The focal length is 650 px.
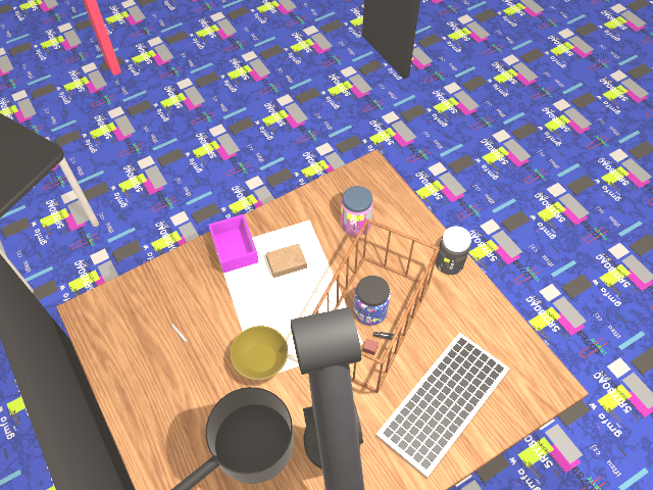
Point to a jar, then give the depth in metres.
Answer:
[356,209], 1.516 metres

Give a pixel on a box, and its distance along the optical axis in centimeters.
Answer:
(286, 260), 154.4 centimeters

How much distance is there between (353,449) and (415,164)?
194.9 cm

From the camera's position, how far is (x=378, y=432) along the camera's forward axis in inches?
52.73

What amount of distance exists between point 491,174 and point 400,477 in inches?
71.09

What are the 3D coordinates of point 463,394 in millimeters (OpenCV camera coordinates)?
(289, 315, 1379)

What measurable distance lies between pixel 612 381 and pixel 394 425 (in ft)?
4.36

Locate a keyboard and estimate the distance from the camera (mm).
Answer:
[442,404], 1367 mm

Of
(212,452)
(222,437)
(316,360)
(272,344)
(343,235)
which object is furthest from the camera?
(343,235)

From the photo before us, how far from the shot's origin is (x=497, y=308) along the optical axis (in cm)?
150.5

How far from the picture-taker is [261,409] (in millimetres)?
1373

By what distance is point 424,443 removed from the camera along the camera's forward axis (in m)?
1.32

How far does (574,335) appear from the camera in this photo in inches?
95.67

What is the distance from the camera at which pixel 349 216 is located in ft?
5.06

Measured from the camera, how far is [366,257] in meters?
1.57

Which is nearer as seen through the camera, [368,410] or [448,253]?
[368,410]

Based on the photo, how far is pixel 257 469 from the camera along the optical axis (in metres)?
1.31

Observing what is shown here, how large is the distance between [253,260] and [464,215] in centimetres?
139.3

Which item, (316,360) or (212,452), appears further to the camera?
(212,452)

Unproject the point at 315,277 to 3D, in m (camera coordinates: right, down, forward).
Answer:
(-0.026, 0.077, 1.548)
